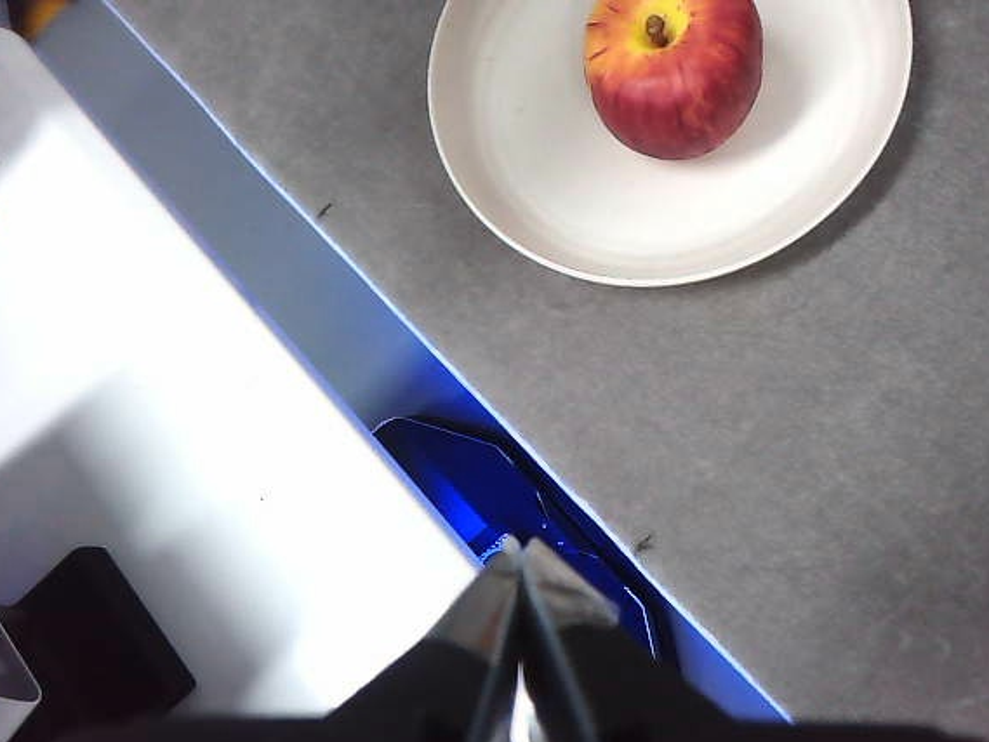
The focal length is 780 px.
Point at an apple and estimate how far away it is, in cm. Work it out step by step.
Location: (673, 65)
Endpoints: (588, 79), (760, 79)
Size in pixels = 760 − 588 = 172 px
True size ≈ 6.5 cm
Depth = focal length × true size / size in pixels = 780 × 6.5 / 172 = 29.5 cm
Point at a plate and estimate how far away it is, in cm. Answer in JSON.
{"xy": [604, 212], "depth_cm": 34.9}
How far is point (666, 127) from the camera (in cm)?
30.3
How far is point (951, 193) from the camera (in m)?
0.32
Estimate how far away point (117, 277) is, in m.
0.41
